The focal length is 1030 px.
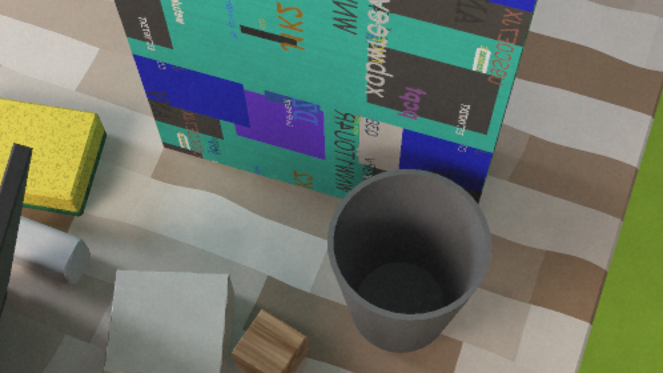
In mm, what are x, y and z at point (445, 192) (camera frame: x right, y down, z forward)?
(58, 3, 524)

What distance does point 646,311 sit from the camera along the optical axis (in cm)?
155.9

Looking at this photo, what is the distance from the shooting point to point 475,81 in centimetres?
46.2

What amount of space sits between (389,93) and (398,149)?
2.08 inches

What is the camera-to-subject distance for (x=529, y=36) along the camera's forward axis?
66.6 centimetres

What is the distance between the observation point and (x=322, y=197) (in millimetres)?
618

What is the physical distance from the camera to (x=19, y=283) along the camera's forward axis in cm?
59.6

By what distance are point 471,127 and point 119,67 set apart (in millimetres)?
264

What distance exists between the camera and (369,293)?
58.6 cm

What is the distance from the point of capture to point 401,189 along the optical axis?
53.2 centimetres

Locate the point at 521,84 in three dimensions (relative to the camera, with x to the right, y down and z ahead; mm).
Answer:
(119, -63, 651)

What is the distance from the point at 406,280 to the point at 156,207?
156 mm

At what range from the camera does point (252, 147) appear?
0.59 m
